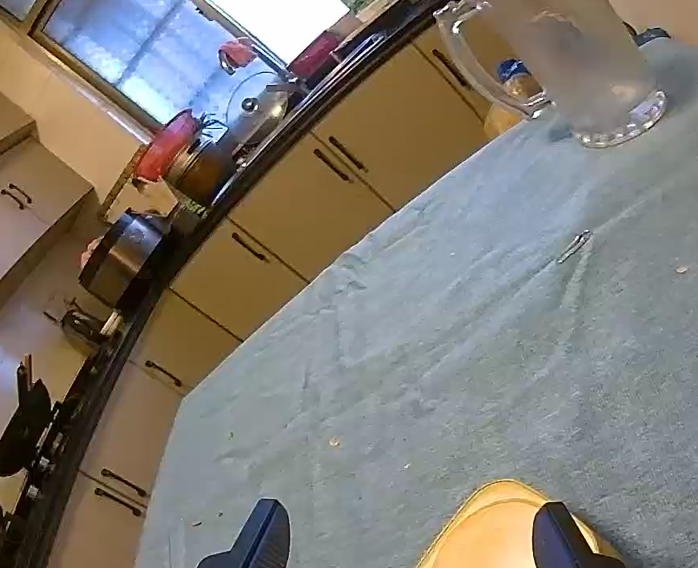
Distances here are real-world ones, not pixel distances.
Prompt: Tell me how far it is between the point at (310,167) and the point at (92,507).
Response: roughly 1.06 meters

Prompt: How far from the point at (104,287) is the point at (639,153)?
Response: They're about 1.71 meters apart.

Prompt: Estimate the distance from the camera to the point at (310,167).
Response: About 1.39 meters.

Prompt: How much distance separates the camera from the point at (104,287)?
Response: It's roughly 1.62 meters from the lens.

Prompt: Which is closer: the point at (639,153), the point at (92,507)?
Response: The point at (639,153) is nearer the lens.

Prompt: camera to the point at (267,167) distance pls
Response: It's about 1.40 meters away.

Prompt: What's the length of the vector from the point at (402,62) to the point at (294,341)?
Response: That's roughly 1.01 meters.

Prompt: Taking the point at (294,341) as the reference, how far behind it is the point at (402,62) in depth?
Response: Something like 0.75 meters.

